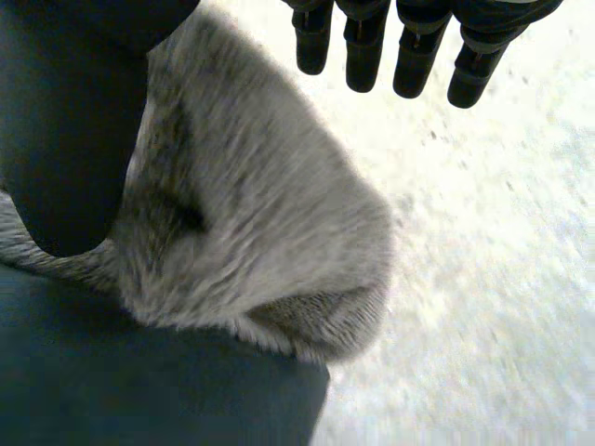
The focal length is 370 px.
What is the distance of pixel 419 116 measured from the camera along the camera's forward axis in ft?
1.81

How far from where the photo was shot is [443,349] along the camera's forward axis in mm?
552

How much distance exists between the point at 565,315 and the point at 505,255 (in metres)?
0.13

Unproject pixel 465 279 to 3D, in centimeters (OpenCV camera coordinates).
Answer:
(25.8, 9.0, 55.0)

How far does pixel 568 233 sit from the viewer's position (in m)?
0.54

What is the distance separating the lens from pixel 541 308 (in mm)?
546

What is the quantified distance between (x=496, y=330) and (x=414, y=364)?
13.5 cm

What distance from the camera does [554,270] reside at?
0.55 m

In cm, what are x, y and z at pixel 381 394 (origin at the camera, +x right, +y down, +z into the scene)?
(13.3, 26.7, 55.6)

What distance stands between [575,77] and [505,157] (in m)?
0.16

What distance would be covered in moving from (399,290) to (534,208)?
9.32 inches

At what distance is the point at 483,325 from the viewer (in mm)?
550

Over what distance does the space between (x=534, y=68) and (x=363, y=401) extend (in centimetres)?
56.7

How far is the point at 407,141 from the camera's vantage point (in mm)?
552

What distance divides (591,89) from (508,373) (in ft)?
1.46

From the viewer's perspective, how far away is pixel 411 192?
55.2 cm

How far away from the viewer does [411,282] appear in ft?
1.81

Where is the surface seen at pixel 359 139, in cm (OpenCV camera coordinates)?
(9.8, -12.1, 55.4)
